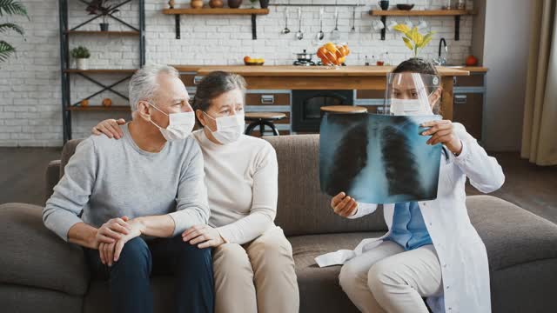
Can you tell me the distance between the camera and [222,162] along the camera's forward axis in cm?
242

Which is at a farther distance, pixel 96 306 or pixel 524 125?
pixel 524 125

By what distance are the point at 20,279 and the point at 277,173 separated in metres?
0.94

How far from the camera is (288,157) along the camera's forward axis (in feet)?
9.05

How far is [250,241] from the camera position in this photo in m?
2.31

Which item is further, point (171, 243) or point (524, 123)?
point (524, 123)

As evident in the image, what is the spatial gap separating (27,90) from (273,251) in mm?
5992

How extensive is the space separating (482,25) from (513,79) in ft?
2.20

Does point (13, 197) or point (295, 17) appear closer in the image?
point (13, 197)

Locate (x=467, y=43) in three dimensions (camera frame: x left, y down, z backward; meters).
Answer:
(-2.13, -1.28, -7.50)

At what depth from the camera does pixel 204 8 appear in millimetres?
7191

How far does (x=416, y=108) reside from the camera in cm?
209

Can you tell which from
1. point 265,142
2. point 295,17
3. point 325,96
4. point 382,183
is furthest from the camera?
point 295,17

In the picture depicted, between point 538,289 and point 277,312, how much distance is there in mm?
932

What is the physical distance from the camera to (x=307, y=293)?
2271 millimetres

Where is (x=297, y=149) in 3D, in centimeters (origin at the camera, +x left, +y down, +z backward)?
(-8, -3, -277)

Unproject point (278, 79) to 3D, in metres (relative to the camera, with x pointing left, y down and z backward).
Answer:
(0.00, -0.67, -5.76)

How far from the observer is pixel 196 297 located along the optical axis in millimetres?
2027

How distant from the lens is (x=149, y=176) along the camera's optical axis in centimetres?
225

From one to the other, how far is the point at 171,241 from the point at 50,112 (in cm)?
571

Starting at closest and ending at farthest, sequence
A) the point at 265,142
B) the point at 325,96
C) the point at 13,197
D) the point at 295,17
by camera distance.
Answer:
the point at 265,142, the point at 13,197, the point at 325,96, the point at 295,17

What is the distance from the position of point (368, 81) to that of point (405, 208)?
369 centimetres

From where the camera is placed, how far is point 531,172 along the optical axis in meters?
5.94
